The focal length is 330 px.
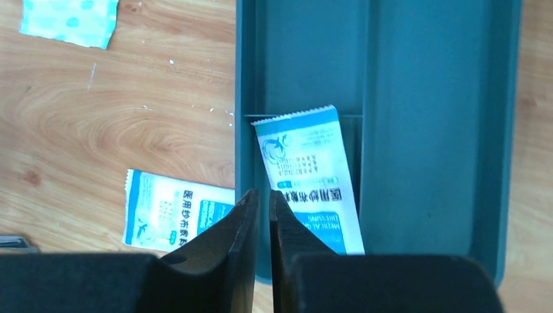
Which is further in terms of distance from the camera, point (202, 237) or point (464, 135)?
point (464, 135)

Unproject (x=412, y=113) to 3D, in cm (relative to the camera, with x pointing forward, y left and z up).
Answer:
(21.0, -8.7, 2.8)

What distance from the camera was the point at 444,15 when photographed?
0.663 feet

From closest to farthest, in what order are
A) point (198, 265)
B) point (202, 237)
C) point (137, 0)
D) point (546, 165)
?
point (198, 265) < point (202, 237) < point (546, 165) < point (137, 0)

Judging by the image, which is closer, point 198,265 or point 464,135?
point 198,265

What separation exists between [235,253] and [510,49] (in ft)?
0.602

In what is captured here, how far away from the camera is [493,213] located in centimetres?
18.9

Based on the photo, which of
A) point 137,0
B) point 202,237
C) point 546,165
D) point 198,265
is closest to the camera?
point 198,265

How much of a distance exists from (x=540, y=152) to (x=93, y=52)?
0.320 m

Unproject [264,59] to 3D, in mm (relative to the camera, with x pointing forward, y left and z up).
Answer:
(229, 8, 67)

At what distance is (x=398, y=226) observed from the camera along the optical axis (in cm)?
21.7

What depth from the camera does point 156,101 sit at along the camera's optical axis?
25.1cm

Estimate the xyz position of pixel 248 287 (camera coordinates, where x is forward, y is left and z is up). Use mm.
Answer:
(106, 9, -42)

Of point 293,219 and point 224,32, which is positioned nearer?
point 293,219

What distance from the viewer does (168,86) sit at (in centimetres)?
24.8

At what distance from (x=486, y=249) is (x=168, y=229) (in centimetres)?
21.6

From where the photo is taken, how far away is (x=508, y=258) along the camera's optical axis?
20.6 centimetres

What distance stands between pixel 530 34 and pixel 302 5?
139 millimetres

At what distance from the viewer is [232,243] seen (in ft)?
0.285

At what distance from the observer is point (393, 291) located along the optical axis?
3.1cm

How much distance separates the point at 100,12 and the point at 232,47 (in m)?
0.112

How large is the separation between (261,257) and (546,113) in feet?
0.664

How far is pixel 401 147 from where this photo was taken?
0.213 m
